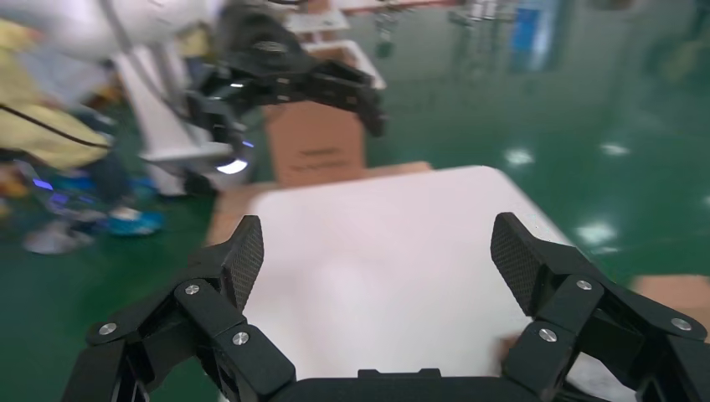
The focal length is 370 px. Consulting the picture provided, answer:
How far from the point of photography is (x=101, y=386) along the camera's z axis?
7.3cm

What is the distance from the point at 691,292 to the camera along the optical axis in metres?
0.488

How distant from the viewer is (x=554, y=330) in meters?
0.081

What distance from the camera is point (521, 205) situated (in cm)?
74.0
